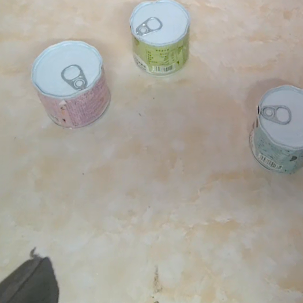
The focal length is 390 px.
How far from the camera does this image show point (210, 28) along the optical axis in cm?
53.9

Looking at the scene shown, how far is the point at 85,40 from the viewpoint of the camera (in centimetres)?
54.2

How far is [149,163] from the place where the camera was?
1.511 ft

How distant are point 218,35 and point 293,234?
271mm

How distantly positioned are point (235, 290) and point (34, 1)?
1.473 ft

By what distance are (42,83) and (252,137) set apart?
0.240 metres

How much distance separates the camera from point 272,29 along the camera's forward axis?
530 mm

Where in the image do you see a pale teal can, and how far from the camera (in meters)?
[286, 129], 0.398 meters

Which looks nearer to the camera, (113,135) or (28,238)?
(28,238)

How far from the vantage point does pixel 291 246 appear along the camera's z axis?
1.342 ft

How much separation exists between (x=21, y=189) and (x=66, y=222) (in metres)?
0.061

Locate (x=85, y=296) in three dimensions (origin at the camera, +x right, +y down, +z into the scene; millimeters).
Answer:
(-54, 119, 413)

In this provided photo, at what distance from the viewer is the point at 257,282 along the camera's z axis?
400 mm

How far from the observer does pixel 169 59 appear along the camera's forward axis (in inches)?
18.97

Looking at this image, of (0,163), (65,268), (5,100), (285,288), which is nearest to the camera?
(285,288)

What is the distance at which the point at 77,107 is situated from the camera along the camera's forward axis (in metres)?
0.449

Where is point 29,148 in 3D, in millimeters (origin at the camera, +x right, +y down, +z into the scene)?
(-131, -10, 481)

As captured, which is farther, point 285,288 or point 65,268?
point 65,268
